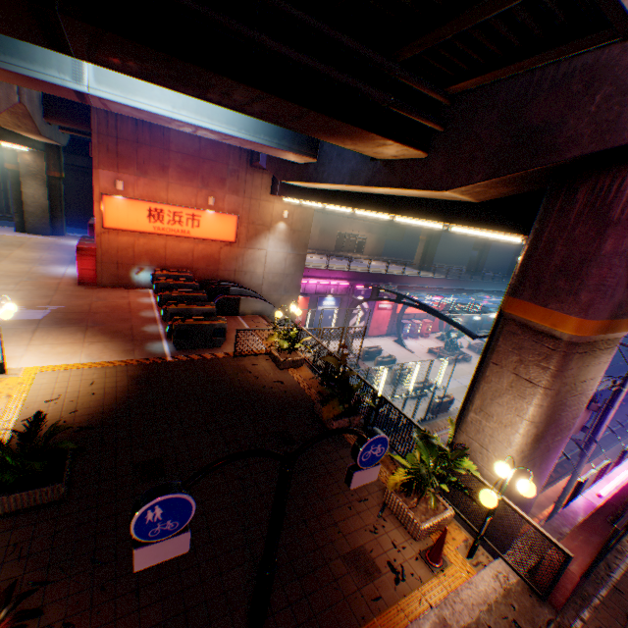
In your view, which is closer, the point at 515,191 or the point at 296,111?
the point at 296,111

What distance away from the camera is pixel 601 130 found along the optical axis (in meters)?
4.95

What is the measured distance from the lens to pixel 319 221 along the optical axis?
163 ft

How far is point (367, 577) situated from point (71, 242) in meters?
29.3

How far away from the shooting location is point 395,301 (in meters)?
25.0

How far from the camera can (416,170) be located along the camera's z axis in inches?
316

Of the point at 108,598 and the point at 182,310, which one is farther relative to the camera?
the point at 182,310

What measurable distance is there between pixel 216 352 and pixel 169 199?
970cm

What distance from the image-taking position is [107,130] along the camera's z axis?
14.5 meters

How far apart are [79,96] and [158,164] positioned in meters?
7.44

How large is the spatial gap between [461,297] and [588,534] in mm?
23524

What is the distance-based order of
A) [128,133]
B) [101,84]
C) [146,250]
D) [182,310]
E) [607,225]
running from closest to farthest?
[607,225]
[101,84]
[182,310]
[128,133]
[146,250]

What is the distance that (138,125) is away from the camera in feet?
49.3

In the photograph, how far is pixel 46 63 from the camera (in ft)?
25.4

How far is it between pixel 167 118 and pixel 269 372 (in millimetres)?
8767

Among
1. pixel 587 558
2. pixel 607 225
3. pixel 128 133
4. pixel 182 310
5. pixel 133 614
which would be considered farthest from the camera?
pixel 128 133

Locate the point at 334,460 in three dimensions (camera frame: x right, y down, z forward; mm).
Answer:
(514, 3748, 8023)

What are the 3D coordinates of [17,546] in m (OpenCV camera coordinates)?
(-4.76, 3.72, 5.04)

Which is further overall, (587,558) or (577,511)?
(577,511)

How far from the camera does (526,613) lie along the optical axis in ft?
18.1

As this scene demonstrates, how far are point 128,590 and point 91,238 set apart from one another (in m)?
18.4

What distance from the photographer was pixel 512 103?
19.9ft

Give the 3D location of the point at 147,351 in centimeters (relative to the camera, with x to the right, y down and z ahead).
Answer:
(-601, 137, 1135)
